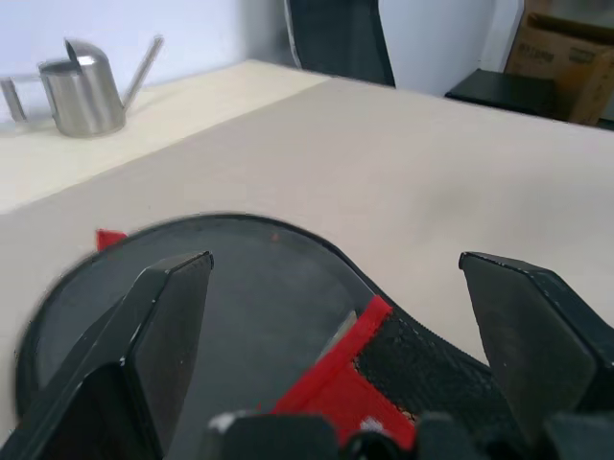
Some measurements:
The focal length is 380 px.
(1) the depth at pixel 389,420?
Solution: Judging by eye, pixel 389,420 is 0.16 meters from the camera.
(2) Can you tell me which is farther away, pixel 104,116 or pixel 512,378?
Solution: Between pixel 104,116 and pixel 512,378, the greater distance from the camera belongs to pixel 104,116.
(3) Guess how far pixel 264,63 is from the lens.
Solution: The picture puts pixel 264,63 at a depth of 0.78 meters.
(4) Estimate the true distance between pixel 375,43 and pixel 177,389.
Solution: The distance separating pixel 375,43 and pixel 177,389 is roughly 1.04 meters.
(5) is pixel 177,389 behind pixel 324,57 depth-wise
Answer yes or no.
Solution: no
